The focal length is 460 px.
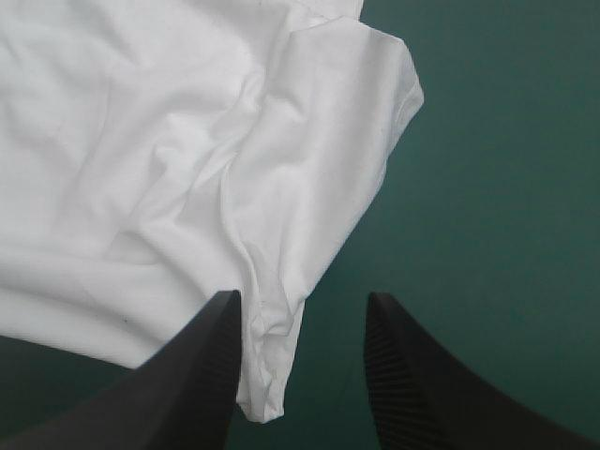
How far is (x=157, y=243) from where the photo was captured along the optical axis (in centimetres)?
28.8

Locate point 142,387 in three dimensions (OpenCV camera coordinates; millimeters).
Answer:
(-25, 30, 75)

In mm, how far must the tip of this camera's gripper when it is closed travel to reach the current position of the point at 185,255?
181

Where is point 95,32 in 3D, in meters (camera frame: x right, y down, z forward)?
(-0.134, -0.113, 0.307)

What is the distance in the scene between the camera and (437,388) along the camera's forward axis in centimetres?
7.6

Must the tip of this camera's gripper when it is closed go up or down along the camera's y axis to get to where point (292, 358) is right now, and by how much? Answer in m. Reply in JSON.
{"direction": "down", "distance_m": 0.069}

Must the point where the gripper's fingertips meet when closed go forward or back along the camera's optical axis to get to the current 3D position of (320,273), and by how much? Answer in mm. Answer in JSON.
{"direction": "forward", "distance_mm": 171}

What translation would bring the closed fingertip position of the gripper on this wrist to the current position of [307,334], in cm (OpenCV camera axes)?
(0.4, 5.4, 18.1)

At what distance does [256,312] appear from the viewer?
0.274 m

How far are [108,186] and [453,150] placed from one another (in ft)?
0.750

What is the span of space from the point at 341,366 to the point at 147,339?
12.6 cm

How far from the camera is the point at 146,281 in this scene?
0.951 ft

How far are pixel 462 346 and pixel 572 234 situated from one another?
0.104 metres

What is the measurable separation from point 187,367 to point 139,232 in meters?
0.224

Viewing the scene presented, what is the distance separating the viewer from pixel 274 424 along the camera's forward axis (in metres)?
0.300

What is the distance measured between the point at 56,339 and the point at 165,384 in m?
0.261

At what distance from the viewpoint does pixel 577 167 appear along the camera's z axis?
0.312 m

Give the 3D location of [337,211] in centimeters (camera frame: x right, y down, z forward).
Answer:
(2.5, 0.5, 30.1)

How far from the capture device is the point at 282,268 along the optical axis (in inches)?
11.51

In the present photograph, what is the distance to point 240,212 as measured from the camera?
0.297m

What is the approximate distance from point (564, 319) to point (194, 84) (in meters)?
0.287

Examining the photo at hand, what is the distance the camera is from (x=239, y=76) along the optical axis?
12.08 inches
